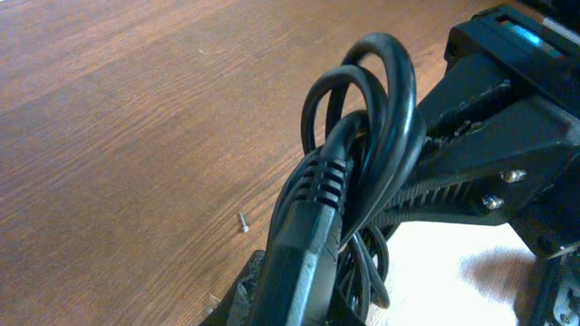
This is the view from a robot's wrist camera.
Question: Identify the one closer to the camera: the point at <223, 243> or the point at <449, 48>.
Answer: point at <449, 48>

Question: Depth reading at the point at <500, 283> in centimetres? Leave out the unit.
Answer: 37.8

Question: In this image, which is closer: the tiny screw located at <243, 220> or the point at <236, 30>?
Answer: tiny screw located at <243, 220>

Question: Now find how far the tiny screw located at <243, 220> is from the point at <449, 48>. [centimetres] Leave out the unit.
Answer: 25.6

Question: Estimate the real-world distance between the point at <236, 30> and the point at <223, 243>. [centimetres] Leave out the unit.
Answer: 31.0

